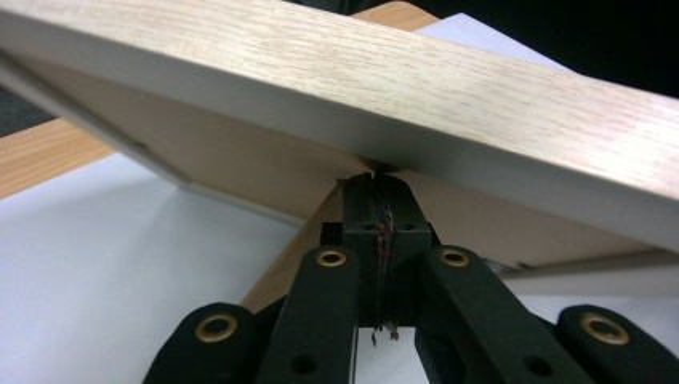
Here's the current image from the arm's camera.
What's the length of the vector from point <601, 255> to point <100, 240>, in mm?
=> about 295 mm
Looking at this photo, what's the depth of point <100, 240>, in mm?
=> about 239 mm
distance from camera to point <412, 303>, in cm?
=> about 8.3 cm
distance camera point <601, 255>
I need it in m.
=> about 0.151 m
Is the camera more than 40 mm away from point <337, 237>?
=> yes
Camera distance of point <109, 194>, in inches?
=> about 10.3 in
